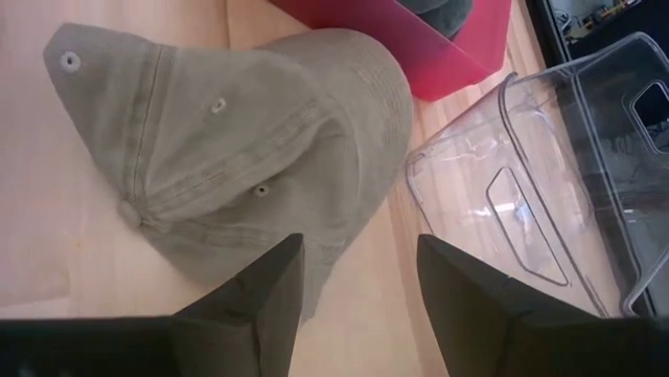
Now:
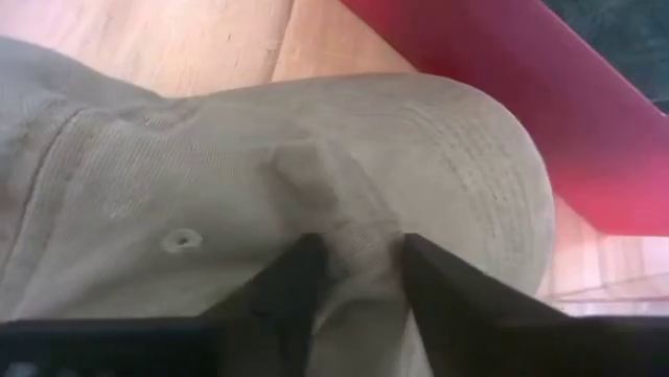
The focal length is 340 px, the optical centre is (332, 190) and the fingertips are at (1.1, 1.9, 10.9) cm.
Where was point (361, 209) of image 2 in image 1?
[320, 98]
